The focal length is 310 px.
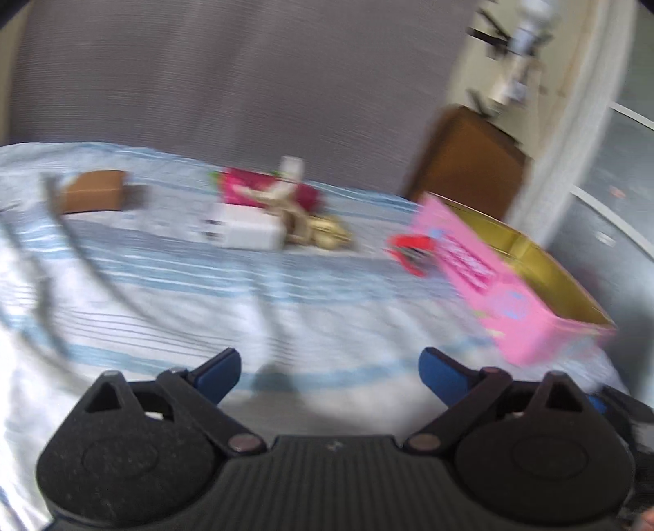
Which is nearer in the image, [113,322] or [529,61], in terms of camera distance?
[113,322]

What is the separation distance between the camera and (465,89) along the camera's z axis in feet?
1.540

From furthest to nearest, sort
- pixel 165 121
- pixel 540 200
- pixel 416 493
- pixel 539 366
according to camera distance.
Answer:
pixel 540 200
pixel 165 121
pixel 539 366
pixel 416 493

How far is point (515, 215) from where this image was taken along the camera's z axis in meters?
0.712

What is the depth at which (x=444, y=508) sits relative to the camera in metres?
0.039

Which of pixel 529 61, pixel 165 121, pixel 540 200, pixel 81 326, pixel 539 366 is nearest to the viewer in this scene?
pixel 81 326

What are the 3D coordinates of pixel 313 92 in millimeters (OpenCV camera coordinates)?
(-33, -291, 406)

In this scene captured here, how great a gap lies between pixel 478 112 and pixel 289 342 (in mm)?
593

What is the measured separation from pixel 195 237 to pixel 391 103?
1.315 ft

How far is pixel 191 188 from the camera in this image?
32.9 cm

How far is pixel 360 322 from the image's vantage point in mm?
243

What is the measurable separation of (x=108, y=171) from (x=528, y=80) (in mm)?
809

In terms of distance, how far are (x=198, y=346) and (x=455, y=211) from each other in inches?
18.65

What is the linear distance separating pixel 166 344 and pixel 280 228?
154 millimetres

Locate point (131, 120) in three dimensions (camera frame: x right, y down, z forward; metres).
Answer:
(-0.302, -0.239, 0.333)

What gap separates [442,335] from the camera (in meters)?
0.269

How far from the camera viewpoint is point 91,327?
5.41 inches

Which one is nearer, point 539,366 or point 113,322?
point 113,322

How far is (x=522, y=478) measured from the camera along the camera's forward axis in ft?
0.134

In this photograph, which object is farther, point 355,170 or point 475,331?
point 355,170

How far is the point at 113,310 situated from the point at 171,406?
0.396 feet

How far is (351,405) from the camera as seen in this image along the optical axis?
6.90 inches

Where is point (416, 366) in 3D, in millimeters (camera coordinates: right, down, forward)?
(63, 66, 223)
